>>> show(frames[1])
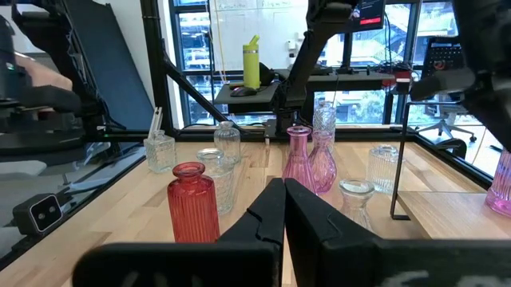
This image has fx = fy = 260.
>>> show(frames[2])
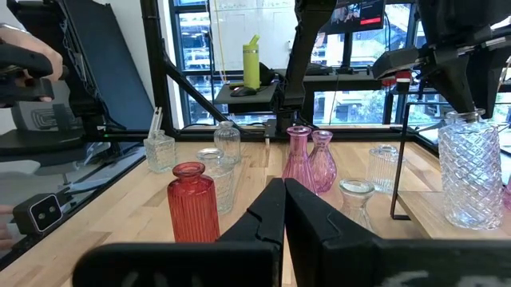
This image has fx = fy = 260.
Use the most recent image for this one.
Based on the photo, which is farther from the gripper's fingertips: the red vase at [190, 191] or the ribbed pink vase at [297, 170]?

the ribbed pink vase

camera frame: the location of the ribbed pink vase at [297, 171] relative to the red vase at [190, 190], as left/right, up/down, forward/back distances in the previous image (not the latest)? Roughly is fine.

right 13 centimeters, up 1 centimeter, forward 11 centimeters

